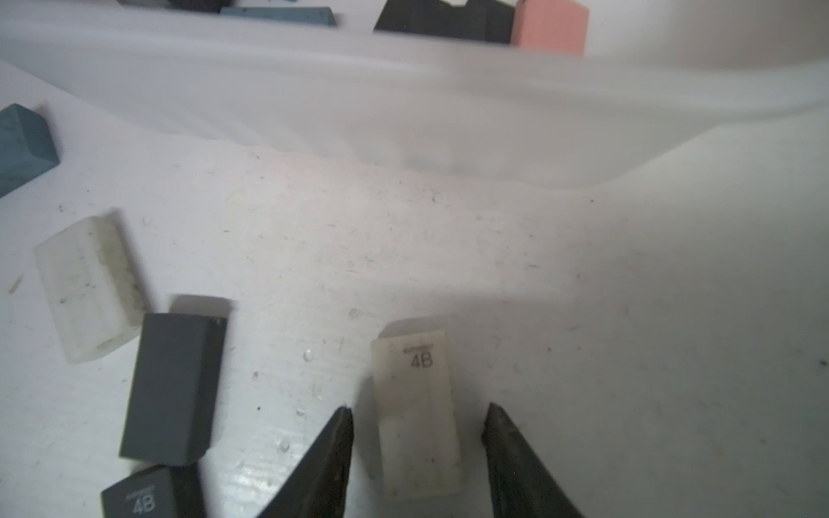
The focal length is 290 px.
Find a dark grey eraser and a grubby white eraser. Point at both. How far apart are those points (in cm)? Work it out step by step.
Dark grey eraser: pixel (168, 425), depth ≈ 9.6 cm
Grubby white eraser: pixel (410, 360), depth ≈ 9.4 cm
Offset in the image plane ≈ 8.2 cm
Depth offset = 9.6 - 9.4 = 0.2 cm
Straight-line distance = √(offset in the image plane² + depth offset²) = √(8.2² + 0.2²) = 8.2 cm
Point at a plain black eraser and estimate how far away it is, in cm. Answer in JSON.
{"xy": [162, 491], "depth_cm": 9.2}
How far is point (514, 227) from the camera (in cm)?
10.8
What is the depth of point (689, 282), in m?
0.10
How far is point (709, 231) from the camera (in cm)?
10.4
